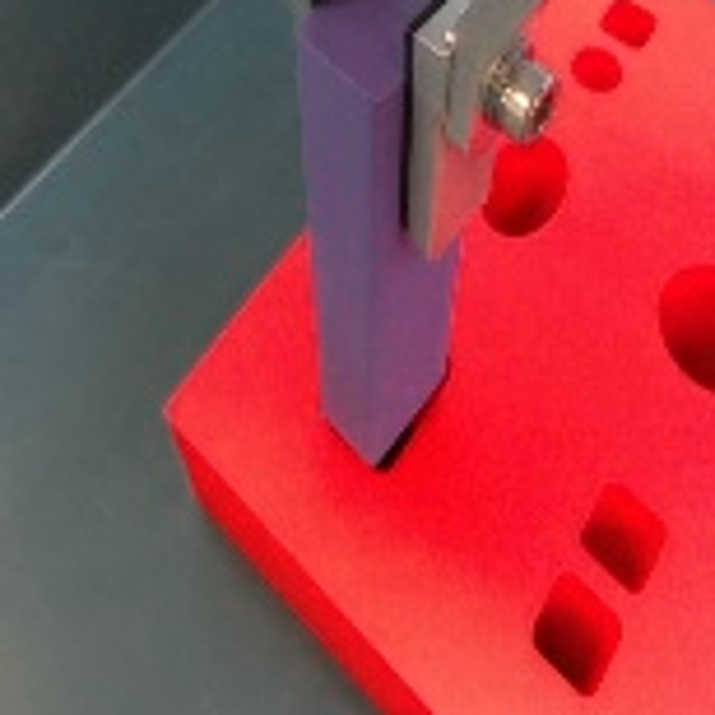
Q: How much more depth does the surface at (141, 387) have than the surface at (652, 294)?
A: About 1.8 in.
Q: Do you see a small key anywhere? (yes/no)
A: no
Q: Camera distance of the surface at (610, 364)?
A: Its depth is about 8.4 in.
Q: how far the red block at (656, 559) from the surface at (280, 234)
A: Approximately 6.7 in.
